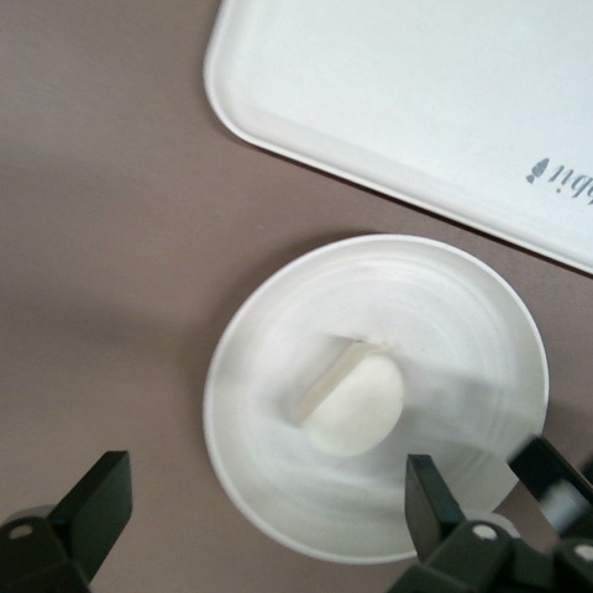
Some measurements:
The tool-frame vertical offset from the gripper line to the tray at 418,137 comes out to 144 millimetres up.
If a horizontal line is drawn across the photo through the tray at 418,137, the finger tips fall below it.
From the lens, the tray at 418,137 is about 264 millimetres away.
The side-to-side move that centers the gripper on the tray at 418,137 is 77 millimetres right.
